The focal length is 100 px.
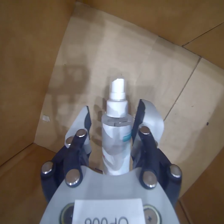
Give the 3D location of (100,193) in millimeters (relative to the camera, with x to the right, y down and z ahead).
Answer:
(-7, 45, 56)

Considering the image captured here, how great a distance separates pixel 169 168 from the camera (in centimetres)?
6.7

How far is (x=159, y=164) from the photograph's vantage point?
0.068 meters

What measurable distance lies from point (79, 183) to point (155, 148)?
0.056m

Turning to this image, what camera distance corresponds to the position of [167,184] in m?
0.061

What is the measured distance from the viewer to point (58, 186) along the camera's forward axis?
0.063 m

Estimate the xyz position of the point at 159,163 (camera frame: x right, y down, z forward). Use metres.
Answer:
(0.034, 0.037, 0.073)

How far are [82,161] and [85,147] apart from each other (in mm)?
11

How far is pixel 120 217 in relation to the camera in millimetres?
49

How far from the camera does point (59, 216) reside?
49 mm

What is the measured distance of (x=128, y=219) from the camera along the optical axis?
4.8 centimetres

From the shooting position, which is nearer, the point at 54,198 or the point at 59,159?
the point at 54,198

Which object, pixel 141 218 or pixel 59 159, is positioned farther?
pixel 59 159

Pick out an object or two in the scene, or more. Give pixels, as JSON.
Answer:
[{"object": "white spray bottle", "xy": [115, 136]}]

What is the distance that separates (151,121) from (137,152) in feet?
0.108

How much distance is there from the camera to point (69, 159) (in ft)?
0.234

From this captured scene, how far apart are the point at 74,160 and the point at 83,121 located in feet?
0.141
